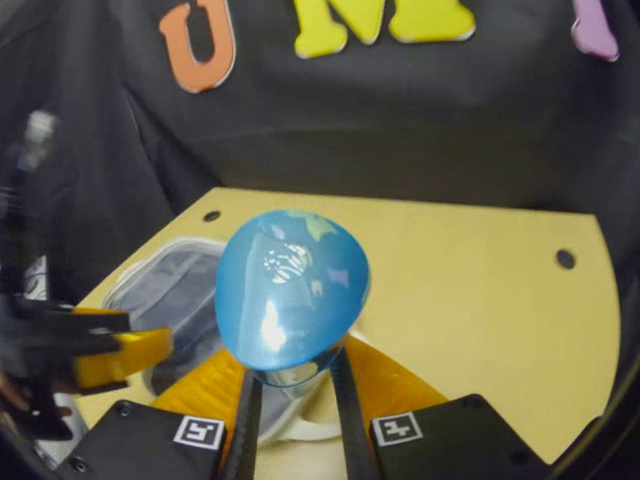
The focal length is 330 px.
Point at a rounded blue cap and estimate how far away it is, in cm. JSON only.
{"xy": [293, 275], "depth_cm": 8.8}
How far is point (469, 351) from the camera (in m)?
0.342
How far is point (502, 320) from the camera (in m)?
0.360
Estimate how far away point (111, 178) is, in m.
0.911
